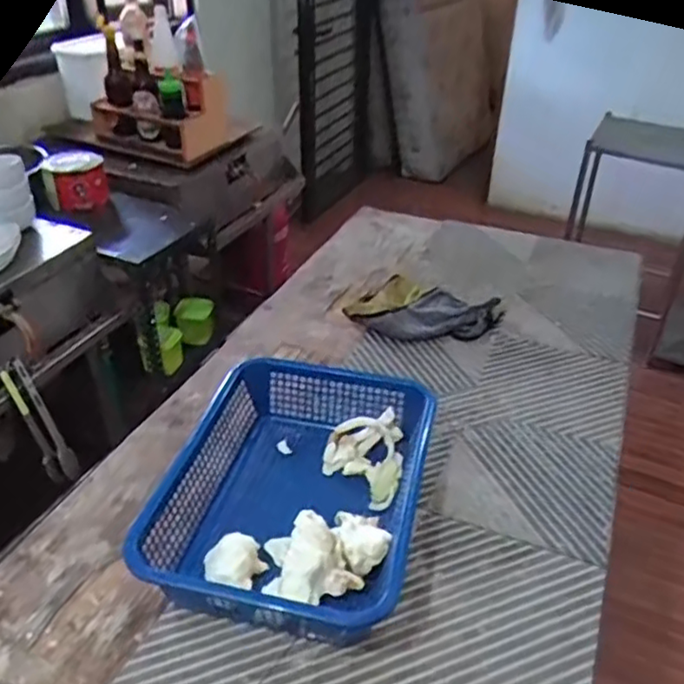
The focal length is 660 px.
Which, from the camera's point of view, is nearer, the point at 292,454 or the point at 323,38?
the point at 292,454

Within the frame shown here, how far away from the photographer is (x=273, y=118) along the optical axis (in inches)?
107.52

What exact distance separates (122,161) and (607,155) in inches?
55.38

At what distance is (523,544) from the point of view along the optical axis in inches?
28.75

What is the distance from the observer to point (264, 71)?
8.559 feet

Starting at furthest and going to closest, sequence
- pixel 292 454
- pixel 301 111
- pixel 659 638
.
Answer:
pixel 301 111
pixel 659 638
pixel 292 454

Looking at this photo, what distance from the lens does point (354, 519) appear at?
704mm

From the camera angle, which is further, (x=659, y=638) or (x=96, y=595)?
(x=659, y=638)

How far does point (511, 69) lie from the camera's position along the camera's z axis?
2.42m

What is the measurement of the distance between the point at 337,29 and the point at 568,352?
206.9cm

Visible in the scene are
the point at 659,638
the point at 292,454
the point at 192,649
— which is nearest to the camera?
the point at 192,649

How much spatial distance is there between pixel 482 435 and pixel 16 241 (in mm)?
1027

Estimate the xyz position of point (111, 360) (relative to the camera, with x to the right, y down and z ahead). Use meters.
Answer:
(-0.557, 0.045, 1.606)

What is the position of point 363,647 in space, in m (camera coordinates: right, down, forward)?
(0.020, 0.290, 0.629)

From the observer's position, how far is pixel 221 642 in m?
0.63

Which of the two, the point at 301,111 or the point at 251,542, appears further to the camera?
the point at 301,111

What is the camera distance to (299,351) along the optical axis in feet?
3.29

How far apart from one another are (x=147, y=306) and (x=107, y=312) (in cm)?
9.3

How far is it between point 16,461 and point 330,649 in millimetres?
946

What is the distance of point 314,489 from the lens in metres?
0.79

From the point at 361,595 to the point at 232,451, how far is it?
24.0 cm

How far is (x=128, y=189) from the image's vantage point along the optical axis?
1762mm

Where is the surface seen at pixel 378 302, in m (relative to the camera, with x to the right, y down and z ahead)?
(0.059, -0.064, 1.083)
